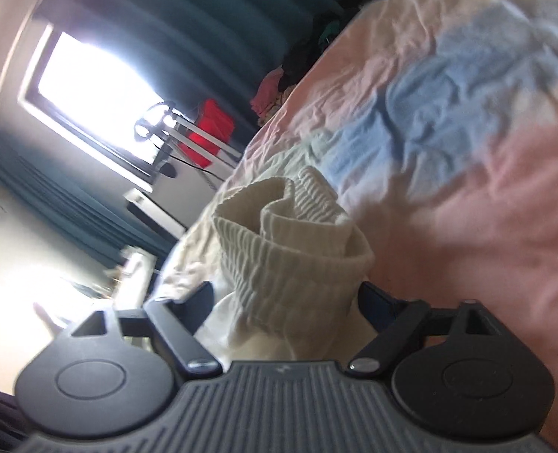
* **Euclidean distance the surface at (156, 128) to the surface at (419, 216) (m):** 1.2
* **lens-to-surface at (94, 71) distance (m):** 1.4
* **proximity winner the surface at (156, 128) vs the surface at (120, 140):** surface at (156, 128)
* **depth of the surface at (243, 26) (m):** 1.3
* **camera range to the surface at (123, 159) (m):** 1.8
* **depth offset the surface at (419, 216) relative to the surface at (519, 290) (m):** 0.1
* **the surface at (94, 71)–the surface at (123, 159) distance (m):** 0.7
